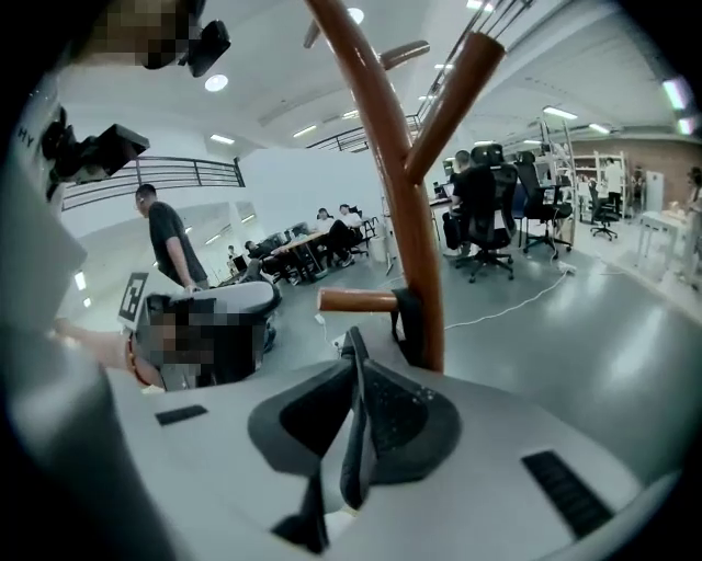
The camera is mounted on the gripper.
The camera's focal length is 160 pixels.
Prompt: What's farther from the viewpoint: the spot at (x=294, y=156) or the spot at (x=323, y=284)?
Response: The spot at (x=294, y=156).

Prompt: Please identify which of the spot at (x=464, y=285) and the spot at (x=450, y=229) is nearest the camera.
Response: The spot at (x=464, y=285).

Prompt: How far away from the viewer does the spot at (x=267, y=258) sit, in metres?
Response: 3.05 meters.

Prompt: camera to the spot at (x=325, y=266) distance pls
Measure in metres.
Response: 3.41 meters.

